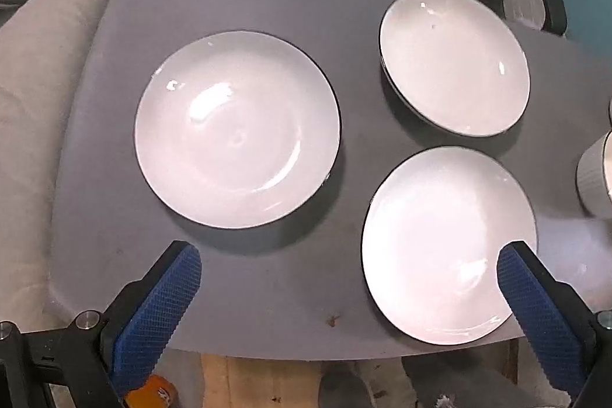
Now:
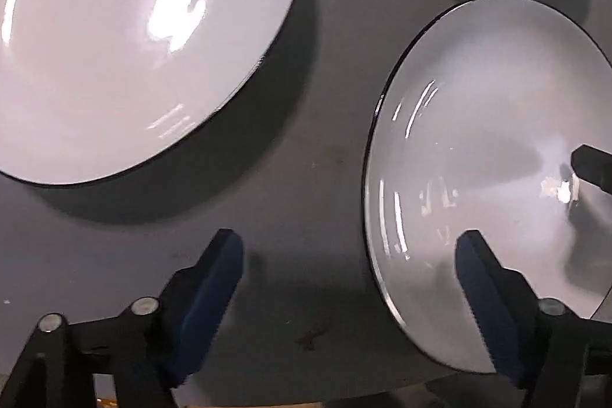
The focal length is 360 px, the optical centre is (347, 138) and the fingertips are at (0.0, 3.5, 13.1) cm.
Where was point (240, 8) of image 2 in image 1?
[309, 158]
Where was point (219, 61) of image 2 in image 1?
[298, 183]
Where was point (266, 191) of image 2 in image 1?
[315, 242]
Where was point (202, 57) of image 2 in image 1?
[289, 180]
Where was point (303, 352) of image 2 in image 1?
[329, 327]
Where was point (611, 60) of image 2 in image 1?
[520, 178]
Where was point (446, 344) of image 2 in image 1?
[414, 330]
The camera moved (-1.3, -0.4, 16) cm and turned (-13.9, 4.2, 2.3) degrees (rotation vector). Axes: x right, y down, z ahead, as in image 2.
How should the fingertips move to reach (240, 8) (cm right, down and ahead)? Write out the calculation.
Same point in image 1: (309, 158)
Lens distortion: too large to triangulate
Depth ≈ 13.0 cm
Right of the camera ≈ -4.2 cm
Down from the camera ≈ -5.1 cm
Offset = (right, down, depth) − fingertips = (-4.2, -5.1, 13.0) − (0.0, 3.5, 13.1) = (-4.2, -8.6, -0.1) cm
Would closing now pinch that exact spot? no
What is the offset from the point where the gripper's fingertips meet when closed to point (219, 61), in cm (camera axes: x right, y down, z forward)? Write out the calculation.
Same point in image 1: (298, 183)
Lens distortion: too large to triangulate
Depth ≈ 12.7 cm
Right of the camera ≈ -4.8 cm
Down from the camera ≈ -2.9 cm
Offset = (right, down, depth) − fingertips = (-4.8, -2.9, 12.7) − (0.0, 3.5, 13.1) = (-4.8, -6.4, -0.4) cm
Would closing now pinch that exact spot? no
